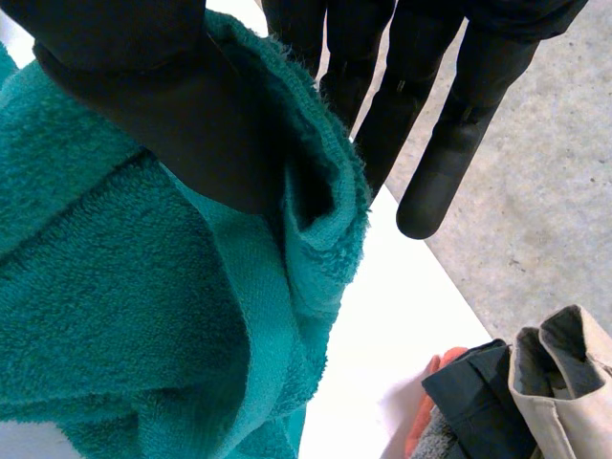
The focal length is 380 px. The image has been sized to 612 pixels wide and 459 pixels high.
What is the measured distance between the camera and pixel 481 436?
26.7cm

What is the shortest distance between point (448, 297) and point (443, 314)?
2.16 inches

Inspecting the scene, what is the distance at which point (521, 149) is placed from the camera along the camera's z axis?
585 millimetres

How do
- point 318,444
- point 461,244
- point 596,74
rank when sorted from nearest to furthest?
point 318,444 < point 596,74 < point 461,244

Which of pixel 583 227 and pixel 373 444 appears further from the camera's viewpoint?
pixel 583 227

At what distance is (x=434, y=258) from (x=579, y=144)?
0.917 feet

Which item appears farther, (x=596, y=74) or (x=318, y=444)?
(x=596, y=74)

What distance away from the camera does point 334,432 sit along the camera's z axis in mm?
317

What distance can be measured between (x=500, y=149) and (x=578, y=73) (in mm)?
139

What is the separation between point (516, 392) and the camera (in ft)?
0.794

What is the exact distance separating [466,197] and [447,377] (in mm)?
422

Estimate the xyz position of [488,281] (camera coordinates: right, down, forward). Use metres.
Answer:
(0.321, 0.096, 0.649)

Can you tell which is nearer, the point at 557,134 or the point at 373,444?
the point at 373,444

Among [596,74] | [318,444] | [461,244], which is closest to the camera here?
[318,444]

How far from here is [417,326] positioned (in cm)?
50.4

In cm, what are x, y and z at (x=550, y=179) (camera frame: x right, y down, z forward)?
(37.8, -7.2, 57.0)

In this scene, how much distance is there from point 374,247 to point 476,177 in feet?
0.763

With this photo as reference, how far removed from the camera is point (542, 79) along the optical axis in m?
0.553

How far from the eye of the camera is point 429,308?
0.561 meters

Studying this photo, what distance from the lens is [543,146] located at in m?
0.567

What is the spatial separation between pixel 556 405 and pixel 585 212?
1.504 feet

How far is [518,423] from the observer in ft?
0.859

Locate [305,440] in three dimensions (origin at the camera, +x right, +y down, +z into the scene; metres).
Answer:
(0.002, 0.169, 0.295)
